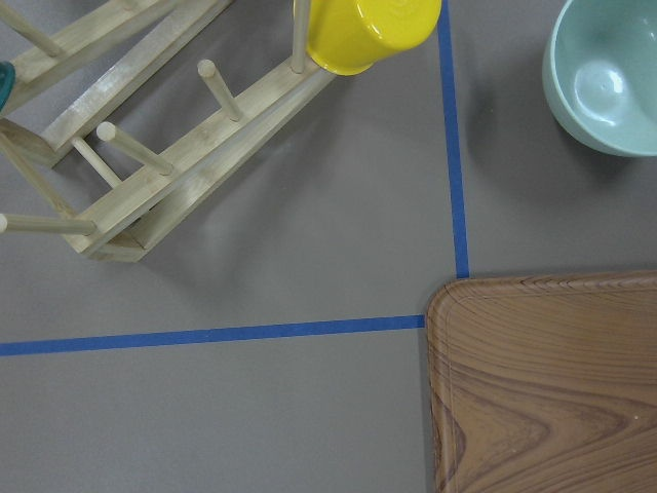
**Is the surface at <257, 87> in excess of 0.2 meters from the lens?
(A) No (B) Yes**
B

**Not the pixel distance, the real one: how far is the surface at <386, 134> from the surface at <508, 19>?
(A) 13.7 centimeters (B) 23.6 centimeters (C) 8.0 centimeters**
A

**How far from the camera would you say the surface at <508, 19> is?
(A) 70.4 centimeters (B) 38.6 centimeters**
B

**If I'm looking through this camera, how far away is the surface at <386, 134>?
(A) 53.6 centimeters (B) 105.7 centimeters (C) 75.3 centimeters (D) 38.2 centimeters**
D

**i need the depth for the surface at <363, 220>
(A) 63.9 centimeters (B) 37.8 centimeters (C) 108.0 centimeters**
B

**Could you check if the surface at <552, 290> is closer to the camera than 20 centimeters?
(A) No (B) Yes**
A

